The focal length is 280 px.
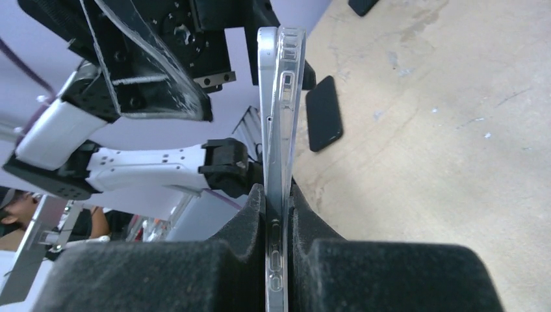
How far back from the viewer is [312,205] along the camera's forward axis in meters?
0.463

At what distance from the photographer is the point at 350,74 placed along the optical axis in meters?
0.495

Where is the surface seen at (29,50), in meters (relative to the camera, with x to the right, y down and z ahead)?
(-0.500, -0.220, 0.556)

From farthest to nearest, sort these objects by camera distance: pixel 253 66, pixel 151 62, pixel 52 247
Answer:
pixel 52 247
pixel 253 66
pixel 151 62

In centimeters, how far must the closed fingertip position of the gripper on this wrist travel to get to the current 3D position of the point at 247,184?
34.1

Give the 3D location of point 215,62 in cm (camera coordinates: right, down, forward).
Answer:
(-5.7, -8.5, 24.3)

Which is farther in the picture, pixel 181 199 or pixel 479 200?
pixel 181 199

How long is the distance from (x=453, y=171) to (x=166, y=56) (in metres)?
0.300

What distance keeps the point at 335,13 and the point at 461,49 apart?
1.063 feet

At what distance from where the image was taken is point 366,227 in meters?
0.369

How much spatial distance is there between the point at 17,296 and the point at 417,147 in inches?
53.61

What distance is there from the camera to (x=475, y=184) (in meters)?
0.284

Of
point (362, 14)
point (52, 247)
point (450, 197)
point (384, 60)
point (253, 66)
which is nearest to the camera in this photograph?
point (253, 66)

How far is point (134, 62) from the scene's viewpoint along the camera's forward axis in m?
0.182

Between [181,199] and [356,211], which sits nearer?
[356,211]

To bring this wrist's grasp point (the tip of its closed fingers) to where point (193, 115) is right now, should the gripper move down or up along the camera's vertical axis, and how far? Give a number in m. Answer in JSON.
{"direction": "up", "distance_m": 0.040}

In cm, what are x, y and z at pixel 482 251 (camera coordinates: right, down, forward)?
(18.9, 8.5, 26.1)

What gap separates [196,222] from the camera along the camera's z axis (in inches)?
31.71

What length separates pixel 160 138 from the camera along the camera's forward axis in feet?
2.405

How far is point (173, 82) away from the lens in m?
0.155

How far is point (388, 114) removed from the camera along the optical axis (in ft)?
1.312

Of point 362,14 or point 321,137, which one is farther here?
point 362,14

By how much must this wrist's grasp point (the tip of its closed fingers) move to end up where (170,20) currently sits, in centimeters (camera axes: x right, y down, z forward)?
(-8.2, -12.1, 6.1)

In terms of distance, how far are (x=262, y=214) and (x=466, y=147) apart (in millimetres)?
290

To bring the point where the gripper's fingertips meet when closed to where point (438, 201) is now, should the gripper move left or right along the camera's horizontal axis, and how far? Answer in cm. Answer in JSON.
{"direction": "right", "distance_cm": 17.4}

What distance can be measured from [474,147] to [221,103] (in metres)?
0.587

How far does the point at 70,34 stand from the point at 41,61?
0.452 meters
